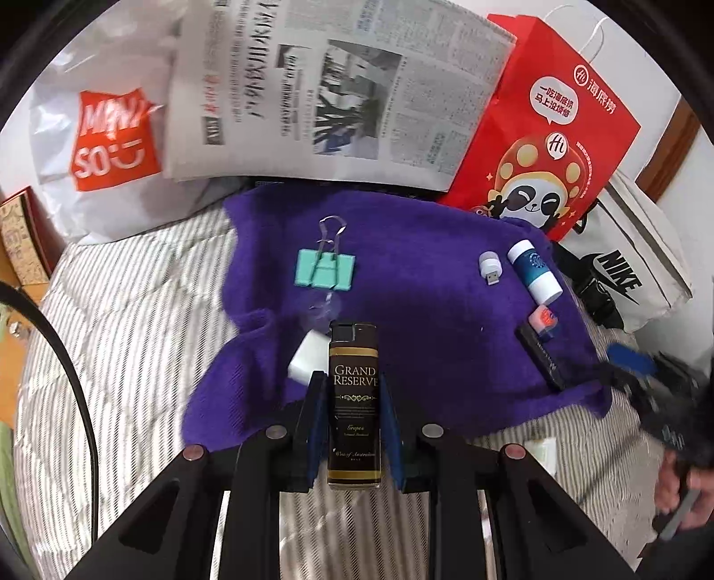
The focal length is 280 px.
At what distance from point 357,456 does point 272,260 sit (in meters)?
0.14

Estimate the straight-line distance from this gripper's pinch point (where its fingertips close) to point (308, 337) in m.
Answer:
0.04

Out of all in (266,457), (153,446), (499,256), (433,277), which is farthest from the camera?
(499,256)

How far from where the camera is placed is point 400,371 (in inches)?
7.34

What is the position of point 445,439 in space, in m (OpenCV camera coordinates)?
(0.028, 0.039, 0.072)

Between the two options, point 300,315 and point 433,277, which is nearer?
point 300,315

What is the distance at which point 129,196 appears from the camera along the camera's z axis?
15.2cm

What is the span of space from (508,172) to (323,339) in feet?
0.86

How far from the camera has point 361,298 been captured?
212 mm

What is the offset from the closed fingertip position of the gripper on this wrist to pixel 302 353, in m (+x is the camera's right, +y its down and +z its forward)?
(-0.028, -0.010, 0.022)

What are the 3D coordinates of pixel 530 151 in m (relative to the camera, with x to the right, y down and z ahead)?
(0.191, -0.170, 0.210)

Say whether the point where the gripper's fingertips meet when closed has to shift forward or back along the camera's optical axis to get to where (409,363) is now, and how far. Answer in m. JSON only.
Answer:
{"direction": "forward", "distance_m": 0.061}

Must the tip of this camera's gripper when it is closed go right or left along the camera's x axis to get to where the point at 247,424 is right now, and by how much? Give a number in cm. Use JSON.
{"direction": "left", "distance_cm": 5.1}

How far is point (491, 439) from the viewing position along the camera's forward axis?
0.17 m

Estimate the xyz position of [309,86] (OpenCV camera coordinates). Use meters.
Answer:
(-0.032, -0.169, 0.155)

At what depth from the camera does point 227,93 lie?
4.68 inches

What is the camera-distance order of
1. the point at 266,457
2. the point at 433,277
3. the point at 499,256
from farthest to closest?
the point at 499,256, the point at 433,277, the point at 266,457

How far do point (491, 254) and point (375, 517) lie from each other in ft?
0.84

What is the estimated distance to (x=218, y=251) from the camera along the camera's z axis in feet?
0.71

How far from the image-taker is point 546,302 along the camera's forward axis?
248mm

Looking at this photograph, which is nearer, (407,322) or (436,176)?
(407,322)

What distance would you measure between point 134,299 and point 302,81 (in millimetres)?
217

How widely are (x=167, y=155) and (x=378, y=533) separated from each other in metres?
0.25

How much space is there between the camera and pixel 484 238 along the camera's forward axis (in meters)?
0.28

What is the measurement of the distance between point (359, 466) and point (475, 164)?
28.3 cm

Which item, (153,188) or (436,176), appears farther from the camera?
(436,176)

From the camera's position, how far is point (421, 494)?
0.15 metres
